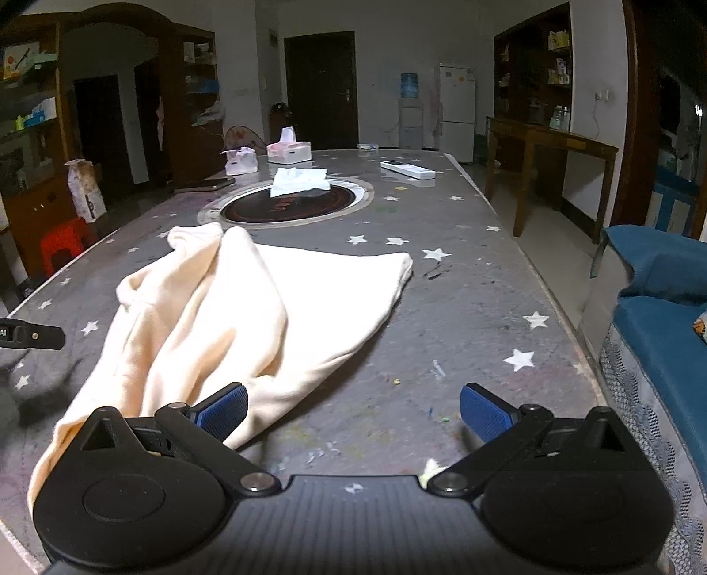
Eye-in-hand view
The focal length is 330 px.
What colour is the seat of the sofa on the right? Blue.
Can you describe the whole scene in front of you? I'm looking along a large table decorated with stars, with a crumpled cream cloth lying on it near my gripper. Farther back on the table are tissue packs and a round dark panel with a white cloth or tissue on it. Around the room are a sofa, a wooden table, shelves, a water dispenser, a fridge and a dark door.
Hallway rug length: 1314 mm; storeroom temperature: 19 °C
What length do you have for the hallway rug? 1314 mm.
Need depth of the spot at (512,224) from the camera. No need to be exact. 2.3 m
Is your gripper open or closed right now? It's open.
